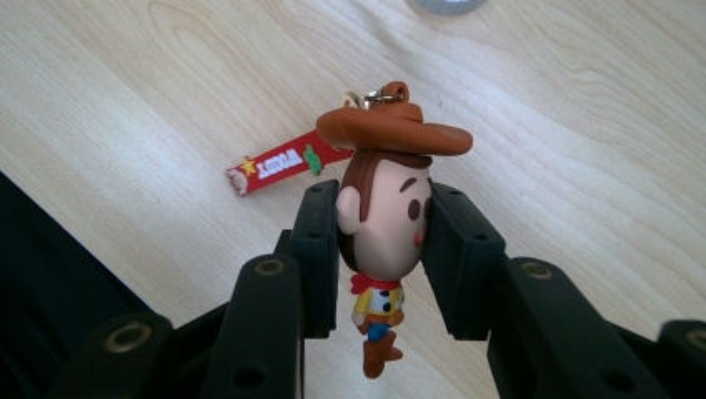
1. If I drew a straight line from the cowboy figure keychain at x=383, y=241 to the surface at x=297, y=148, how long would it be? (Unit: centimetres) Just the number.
13.0
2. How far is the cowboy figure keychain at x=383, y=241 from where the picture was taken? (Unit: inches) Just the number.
3.3
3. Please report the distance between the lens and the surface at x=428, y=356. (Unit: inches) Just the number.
8.8
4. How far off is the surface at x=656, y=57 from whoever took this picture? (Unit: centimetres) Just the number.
22.1
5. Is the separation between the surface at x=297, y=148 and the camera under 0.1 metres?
no
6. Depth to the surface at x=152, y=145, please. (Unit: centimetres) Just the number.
22.2
